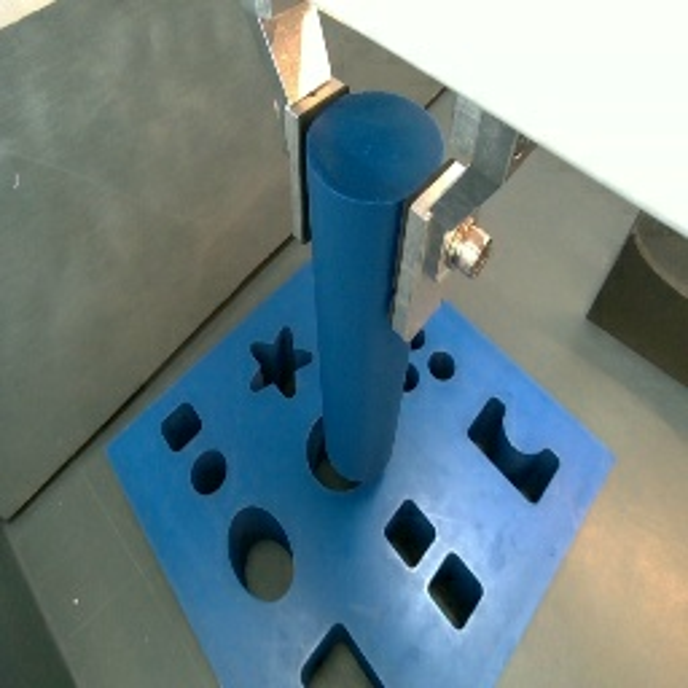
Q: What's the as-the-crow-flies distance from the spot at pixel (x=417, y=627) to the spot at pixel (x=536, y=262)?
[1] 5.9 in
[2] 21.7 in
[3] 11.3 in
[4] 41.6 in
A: 3
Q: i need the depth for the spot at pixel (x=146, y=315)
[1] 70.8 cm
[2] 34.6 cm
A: 2
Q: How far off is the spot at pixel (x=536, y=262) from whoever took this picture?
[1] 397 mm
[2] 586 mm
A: 1
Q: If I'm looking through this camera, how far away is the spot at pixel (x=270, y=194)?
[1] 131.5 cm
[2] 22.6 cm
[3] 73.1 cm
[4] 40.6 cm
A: 4
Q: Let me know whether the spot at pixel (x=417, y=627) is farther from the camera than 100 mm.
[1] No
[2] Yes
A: 2
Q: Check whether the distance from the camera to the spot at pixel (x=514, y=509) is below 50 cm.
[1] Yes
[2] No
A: 1
